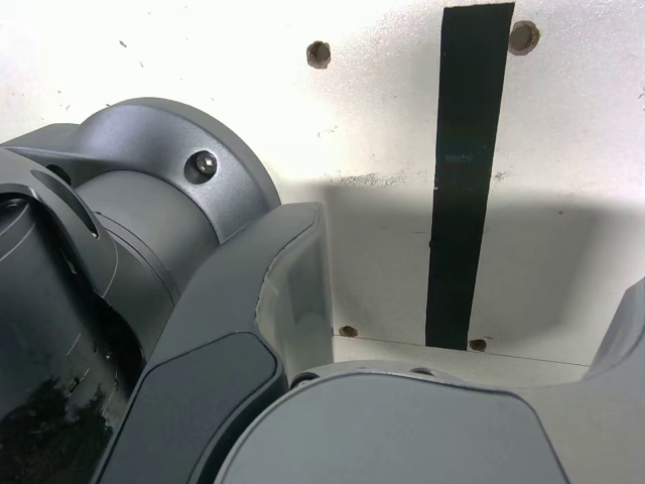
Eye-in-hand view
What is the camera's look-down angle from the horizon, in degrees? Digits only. 53
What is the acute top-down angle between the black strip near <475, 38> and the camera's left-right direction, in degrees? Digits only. 84
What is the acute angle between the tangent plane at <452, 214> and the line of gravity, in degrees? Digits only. 90
